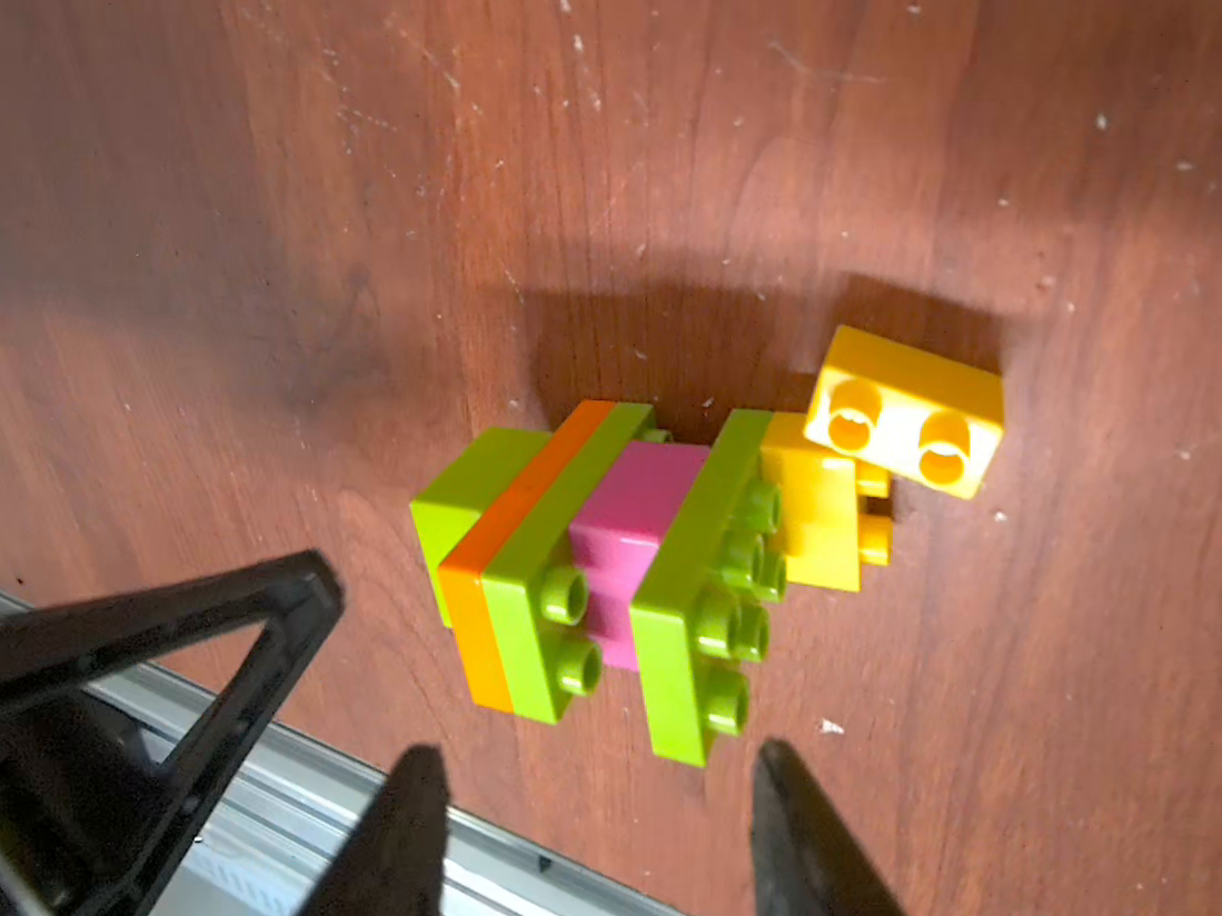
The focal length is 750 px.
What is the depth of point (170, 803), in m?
0.172
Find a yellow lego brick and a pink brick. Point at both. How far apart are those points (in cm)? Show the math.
Yellow lego brick: at (902, 407), depth ≈ 13.3 cm
Pink brick: at (621, 527), depth ≈ 14.1 cm
Gap across the image ≈ 5.4 cm
Depth gap = 14.1 - 13.3 = 0.8 cm
Distance = √(gap across the image² + depth gap²) = √(5.4² + 0.8²) = 5.5 cm
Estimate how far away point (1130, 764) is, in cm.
16.4
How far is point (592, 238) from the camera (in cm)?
16.8
